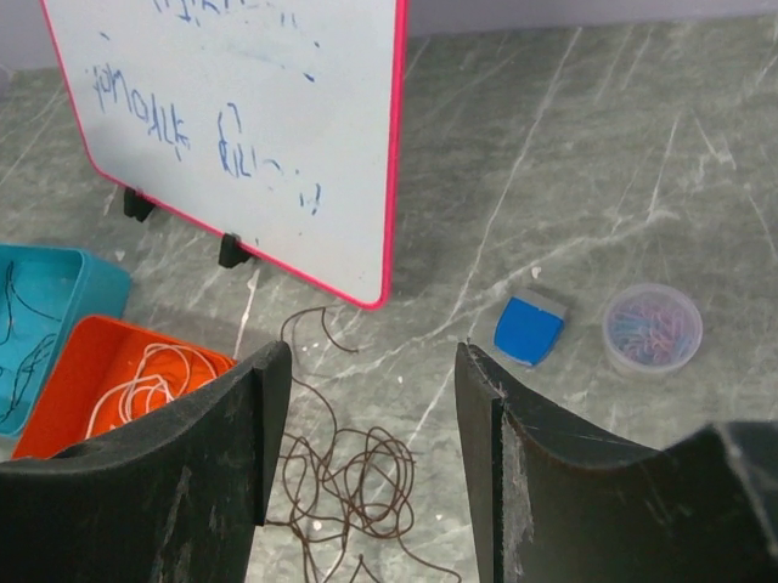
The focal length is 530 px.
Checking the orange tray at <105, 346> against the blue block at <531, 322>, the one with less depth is the blue block.
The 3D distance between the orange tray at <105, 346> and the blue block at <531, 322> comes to 40 cm.
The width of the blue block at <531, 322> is 4 cm.
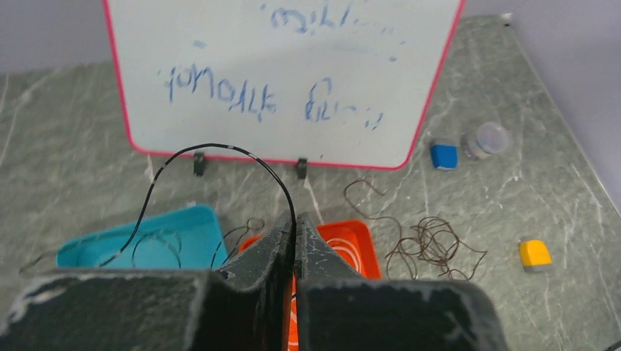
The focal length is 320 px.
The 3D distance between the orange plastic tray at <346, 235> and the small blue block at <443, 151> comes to 24 cm.
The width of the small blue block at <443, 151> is 5 cm.
